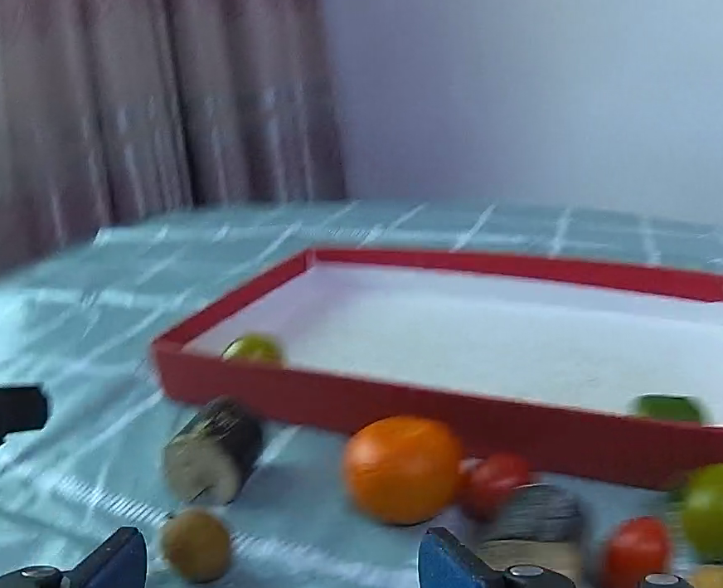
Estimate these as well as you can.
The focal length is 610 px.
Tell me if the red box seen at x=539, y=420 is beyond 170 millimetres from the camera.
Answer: yes
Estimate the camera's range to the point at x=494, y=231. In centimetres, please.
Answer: 61.0 centimetres
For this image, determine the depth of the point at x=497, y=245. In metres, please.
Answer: 0.552 metres
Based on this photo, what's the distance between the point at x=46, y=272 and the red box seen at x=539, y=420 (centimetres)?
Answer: 57.4 centimetres
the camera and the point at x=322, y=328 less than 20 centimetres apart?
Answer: no
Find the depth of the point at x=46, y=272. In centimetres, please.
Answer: 62.0 centimetres
